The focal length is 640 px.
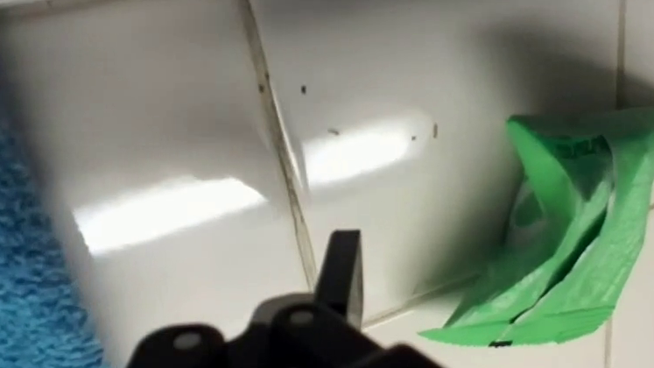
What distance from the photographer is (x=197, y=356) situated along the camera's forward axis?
0.351 ft

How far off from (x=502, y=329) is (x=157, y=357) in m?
0.118

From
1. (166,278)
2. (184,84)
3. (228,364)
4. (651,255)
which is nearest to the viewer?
(228,364)

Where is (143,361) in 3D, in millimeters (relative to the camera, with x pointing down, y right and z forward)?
(28, -29, 108)

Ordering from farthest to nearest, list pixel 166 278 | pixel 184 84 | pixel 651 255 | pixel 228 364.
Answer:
1. pixel 651 255
2. pixel 166 278
3. pixel 184 84
4. pixel 228 364

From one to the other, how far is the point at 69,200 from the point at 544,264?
12.3cm

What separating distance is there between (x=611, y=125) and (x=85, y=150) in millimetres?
139

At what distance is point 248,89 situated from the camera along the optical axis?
0.524 feet

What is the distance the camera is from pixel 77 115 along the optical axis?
151 mm

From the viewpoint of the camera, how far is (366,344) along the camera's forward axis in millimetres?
106

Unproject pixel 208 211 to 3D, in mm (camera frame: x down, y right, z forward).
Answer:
(7, -30, 171)

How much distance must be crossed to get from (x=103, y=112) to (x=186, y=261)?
0.045 m

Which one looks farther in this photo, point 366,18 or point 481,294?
point 481,294

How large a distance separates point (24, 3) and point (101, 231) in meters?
0.055

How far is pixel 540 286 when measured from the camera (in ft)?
0.589

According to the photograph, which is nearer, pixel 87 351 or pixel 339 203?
pixel 87 351

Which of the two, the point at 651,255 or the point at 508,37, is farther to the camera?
the point at 651,255

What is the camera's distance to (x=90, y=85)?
14.9 cm

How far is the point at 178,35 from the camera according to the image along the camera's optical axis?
0.150 m

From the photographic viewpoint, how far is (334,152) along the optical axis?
0.174 meters

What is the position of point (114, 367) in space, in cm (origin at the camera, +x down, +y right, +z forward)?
(4.9, -5.6, 18.3)

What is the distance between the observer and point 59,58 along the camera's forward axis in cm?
14.5

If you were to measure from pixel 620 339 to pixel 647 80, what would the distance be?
11.3 cm
